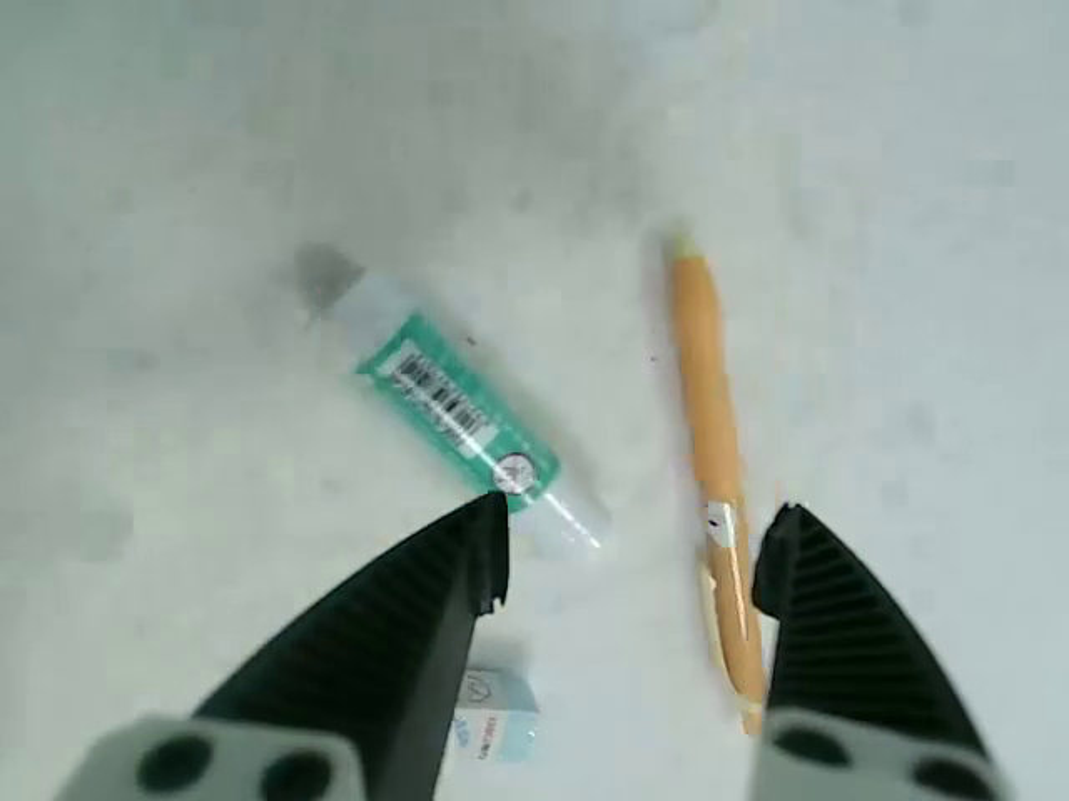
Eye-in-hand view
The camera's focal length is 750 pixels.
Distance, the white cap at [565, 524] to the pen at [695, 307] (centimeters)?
Approximately 6.6 cm.
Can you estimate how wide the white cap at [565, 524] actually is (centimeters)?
Approximately 2.0 cm.
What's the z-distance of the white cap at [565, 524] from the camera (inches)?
Approximately 7.6 in.
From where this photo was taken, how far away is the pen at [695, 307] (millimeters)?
Approximately 197 mm.
